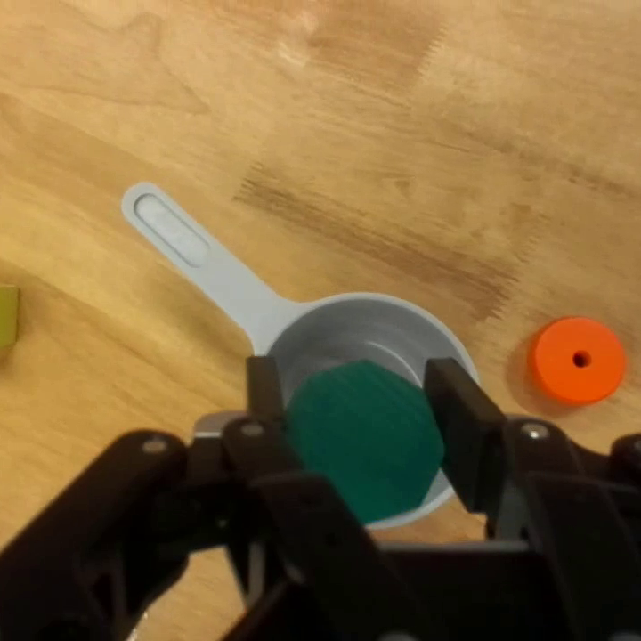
### If this photo were turned upside down, would the handle show up to the left or right of the orange disc?
Right.

### Which appears later when sweeping across the photo from left to right, the orange disc or the handle?
The orange disc.

